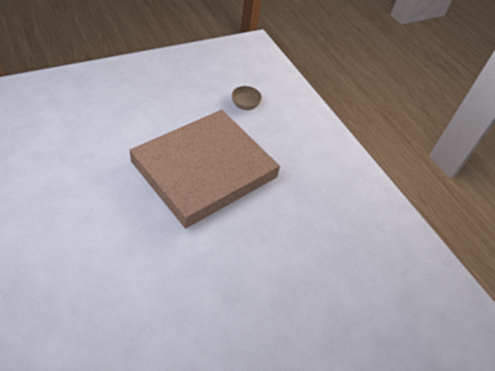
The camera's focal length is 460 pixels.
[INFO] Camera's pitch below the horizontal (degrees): 50°
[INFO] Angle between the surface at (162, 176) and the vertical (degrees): 90°
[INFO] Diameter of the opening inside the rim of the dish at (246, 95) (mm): 73 millimeters
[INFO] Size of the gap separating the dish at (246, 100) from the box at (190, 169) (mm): 61 millimeters
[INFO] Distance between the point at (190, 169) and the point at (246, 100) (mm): 301 millimeters
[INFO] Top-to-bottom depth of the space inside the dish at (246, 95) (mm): 18 millimeters
